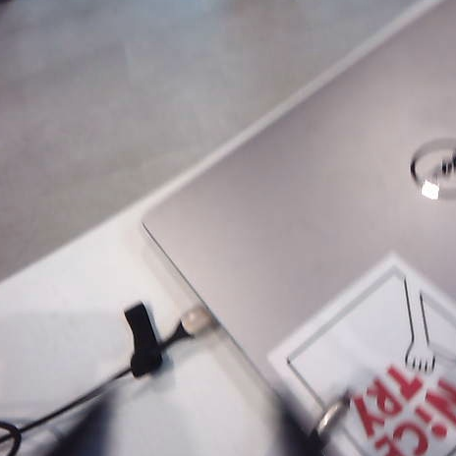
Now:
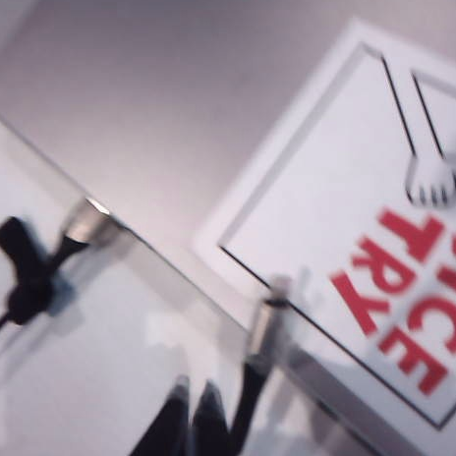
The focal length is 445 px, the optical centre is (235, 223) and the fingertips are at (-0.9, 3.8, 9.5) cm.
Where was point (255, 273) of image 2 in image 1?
[306, 383]
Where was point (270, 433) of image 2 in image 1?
out of view
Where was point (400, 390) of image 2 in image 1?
out of view
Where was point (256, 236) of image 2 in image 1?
[311, 361]
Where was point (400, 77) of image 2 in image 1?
[412, 293]
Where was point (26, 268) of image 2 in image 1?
[143, 341]
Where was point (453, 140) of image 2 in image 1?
[436, 337]
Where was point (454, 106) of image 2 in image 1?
[439, 318]
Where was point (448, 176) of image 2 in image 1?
[430, 356]
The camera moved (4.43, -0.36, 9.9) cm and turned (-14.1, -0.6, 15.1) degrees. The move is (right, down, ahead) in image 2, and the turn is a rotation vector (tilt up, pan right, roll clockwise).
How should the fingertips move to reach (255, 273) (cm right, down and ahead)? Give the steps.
Same point in image 1: (306, 383)
Lens distortion: small
Without the rotation = (306, 383) rotated by (14.1, 0.6, -15.1) degrees = (331, 246)
Disparity in x = 331 - 255 = 76 px
Pixels from centre = 331 - 235 = 96 px
Depth = (focal length · move right - pixels from centre · move ahead) / disparity = (445 · 4.43 - 96 · 9.9) / 76 = (1971.35 - 950.4) / 76 = 1020.95 / 76 = 13.4 cm
Right of the camera = (x - centre x) · depth / focal length = (255 - 235) · 13.4 / 445 = 0.6 cm
Down from the camera = (y - centre y) · depth / focal length = (273 - 223) · 13.4 / 445 = 1.5 cm
From the fingertips = (right, down, depth) - fingertips = (0.6, 1.5, 13.4) - (-0.9, 3.8, 9.5) = (1.5, -2.3, 3.9) cm
Between the fingers? no
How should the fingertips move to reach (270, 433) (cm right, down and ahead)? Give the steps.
Same point in image 1: out of view, so can't triangulate
Depth ≈ 13.9 cm
Right of the camera = (x - centre x) · depth / focal length = (270 - 235) · 13.9 / 445 = 1.1 cm
Down from the camera = (y - centre y) · depth / focal length = (433 - 223) · 13.9 / 445 = 6.6 cm
From the fingertips = (right, down, depth) - fingertips = (1.1, 6.6, 13.9) - (-0.9, 3.8, 9.5) = (2.0, 2.8, 4.4) cm
Between the fingers? no
